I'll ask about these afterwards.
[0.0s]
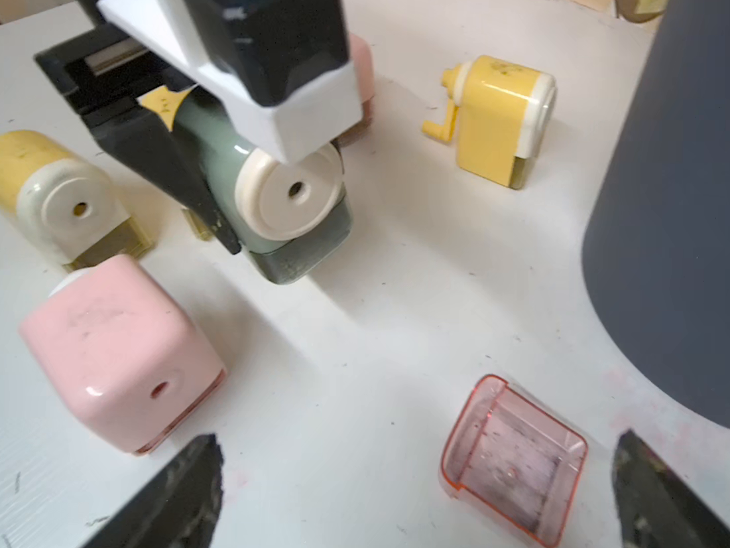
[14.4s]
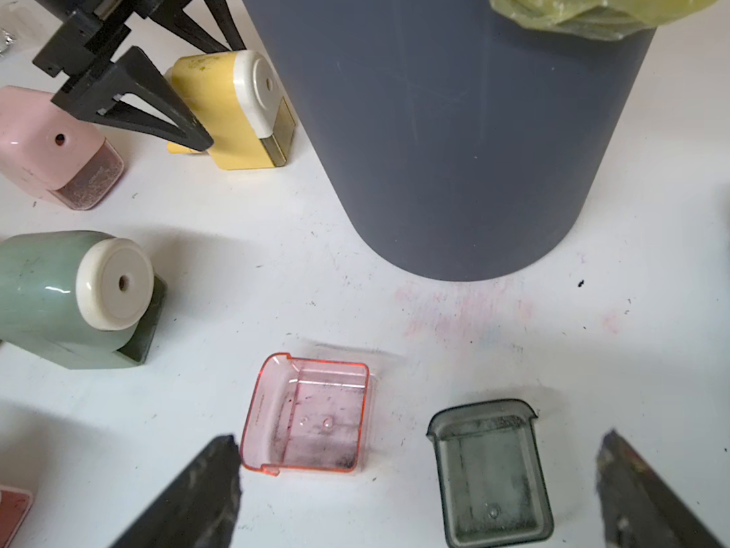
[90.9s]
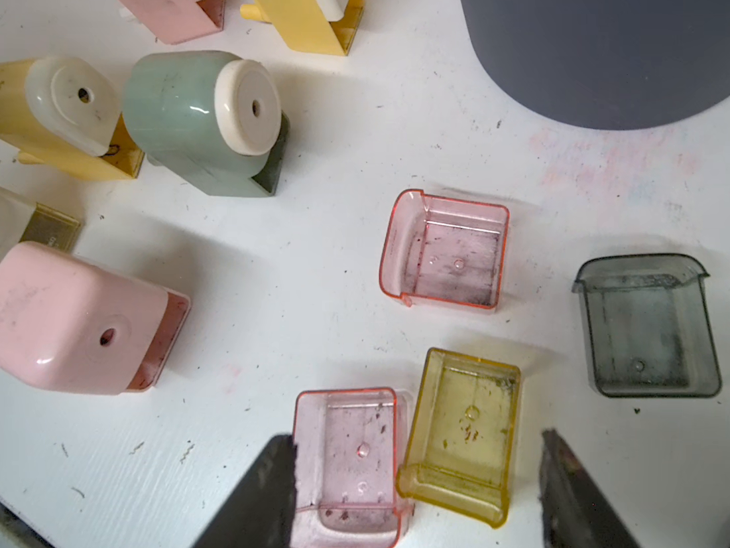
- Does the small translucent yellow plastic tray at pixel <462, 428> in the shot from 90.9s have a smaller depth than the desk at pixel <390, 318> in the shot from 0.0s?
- yep
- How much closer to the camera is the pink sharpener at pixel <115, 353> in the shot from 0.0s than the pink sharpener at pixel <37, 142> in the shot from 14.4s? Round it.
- 0.12 m
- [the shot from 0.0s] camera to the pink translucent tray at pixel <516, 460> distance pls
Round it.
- 0.24 m
